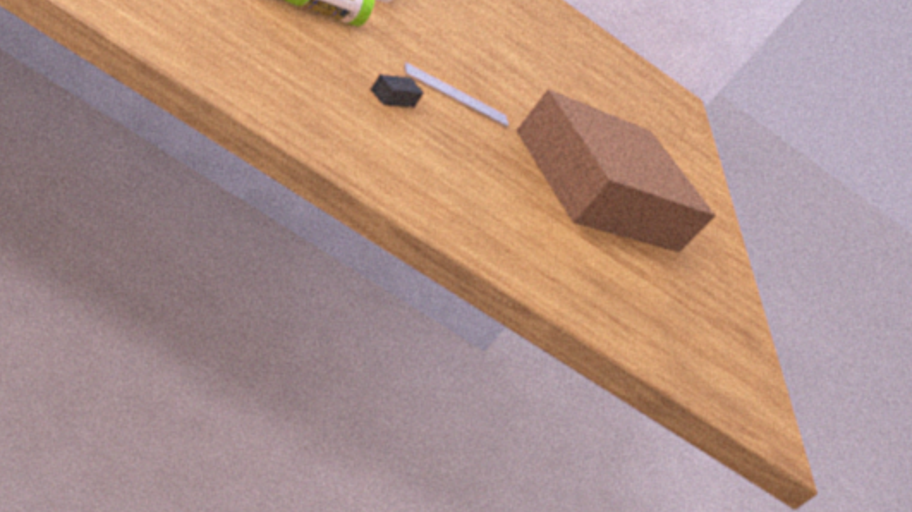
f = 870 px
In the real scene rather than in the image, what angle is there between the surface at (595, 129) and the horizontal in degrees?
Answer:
0 deg
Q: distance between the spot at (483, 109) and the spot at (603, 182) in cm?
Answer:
17.3 centimeters
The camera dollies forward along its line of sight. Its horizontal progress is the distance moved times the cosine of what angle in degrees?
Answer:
29 deg
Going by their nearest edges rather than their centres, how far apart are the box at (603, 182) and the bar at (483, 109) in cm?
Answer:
1.5 centimeters
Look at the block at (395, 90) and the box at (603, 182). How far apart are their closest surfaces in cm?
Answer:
15.3 centimeters
